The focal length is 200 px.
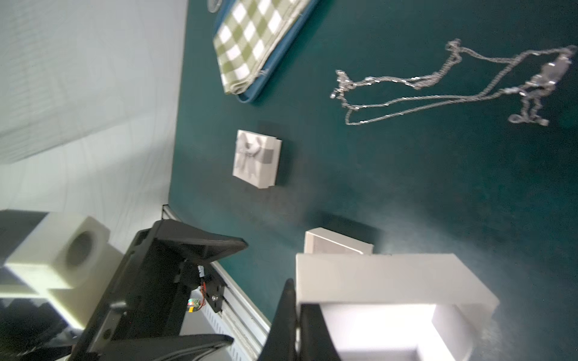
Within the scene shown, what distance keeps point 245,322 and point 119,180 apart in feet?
1.705

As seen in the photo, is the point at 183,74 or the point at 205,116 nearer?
the point at 205,116

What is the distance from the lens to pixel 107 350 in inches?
4.84

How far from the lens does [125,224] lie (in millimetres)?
621

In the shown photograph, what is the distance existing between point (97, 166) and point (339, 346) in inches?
27.96

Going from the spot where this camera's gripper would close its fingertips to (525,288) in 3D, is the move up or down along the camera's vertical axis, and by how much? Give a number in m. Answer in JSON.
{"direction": "down", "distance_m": 0.027}

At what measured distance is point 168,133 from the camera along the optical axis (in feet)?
2.069

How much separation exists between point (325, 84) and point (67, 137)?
634 millimetres

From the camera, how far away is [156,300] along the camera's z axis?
164 mm

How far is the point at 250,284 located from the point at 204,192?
9.25 inches

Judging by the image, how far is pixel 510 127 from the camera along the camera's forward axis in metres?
0.156

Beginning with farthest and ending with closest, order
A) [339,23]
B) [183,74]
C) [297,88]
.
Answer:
[183,74]
[297,88]
[339,23]

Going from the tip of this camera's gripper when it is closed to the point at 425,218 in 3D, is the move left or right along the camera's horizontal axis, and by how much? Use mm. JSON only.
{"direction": "right", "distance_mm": 123}

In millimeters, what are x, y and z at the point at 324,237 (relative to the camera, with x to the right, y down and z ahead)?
(36, 67, 237)

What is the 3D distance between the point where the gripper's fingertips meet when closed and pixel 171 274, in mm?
146

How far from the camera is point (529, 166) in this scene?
0.490 feet

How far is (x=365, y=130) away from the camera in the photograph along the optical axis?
231 millimetres

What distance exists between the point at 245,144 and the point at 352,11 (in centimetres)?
21.4

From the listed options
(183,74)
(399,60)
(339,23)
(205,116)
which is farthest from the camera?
(183,74)

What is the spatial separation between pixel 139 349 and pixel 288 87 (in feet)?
1.005

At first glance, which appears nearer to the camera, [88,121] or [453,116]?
[453,116]

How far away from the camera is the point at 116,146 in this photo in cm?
55.6

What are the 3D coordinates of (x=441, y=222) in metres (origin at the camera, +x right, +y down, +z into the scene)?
(0.133, 0.039, 0.184)

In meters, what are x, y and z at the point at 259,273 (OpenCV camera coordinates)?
(-0.061, 0.156, 0.349)

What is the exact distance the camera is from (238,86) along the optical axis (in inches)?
14.28

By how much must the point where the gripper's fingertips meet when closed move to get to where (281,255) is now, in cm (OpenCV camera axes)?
(-2.2, 6.3, 21.9)

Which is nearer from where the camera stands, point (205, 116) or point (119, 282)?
point (119, 282)
